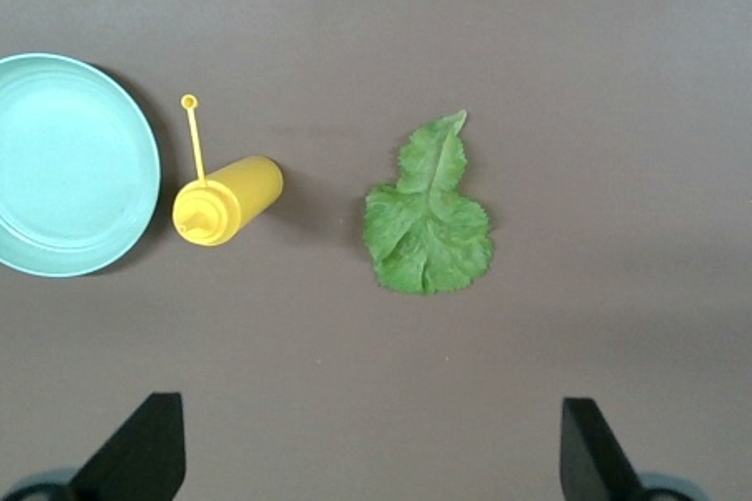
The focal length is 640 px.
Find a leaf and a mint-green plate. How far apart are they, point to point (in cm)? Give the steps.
Leaf: at (429, 243), depth ≈ 58.3 cm
Mint-green plate: at (48, 175), depth ≈ 58.1 cm
Difference across the image ≈ 35.2 cm
Depth difference = 58.3 - 58.1 = 0.2 cm
Straight-line distance = √(difference across the image² + depth difference²) = √(35.2² + 0.2²) = 35.2 cm
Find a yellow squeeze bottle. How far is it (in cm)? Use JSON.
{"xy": [226, 199], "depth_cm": 44.2}
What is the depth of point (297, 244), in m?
0.593
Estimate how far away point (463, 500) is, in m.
0.630
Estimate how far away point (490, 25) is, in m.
0.561
